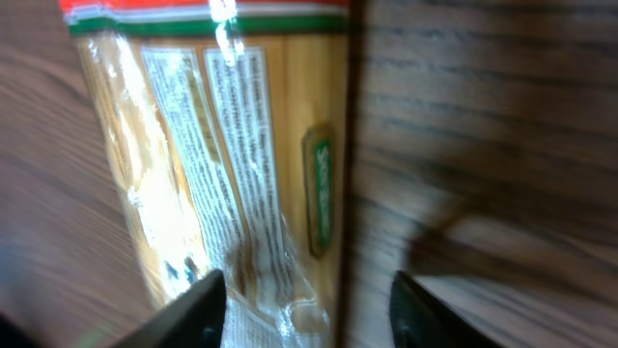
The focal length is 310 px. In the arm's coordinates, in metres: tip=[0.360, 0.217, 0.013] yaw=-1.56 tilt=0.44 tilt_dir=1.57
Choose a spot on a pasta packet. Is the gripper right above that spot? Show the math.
Pasta packet: at (215, 73)
Spot straight below the gripper: (309, 280)
Error right in the image ≈ -0.021 m
Error up in the image ≈ 0.061 m
Image right, in the arm's axes = (cos(yaw), sin(yaw)) = (cos(-1.56), sin(-1.56)) = (0.011, -1.000)
Image up, in the arm's axes = (-sin(yaw), cos(yaw)) = (1.000, 0.011)
Move = error right * image right + error up * image up = -0.021 * (0.011, -1.000) + 0.061 * (1.000, 0.011) = (0.061, 0.022) m
Target = tip + move = (0.360, 0.217) + (0.061, 0.022) = (0.421, 0.239) m
Length of the move = sqrt(0.061^2 + 0.022^2) = 0.065 m
Lined up (within 0.02 m)? 0.065 >= 0.02, so no
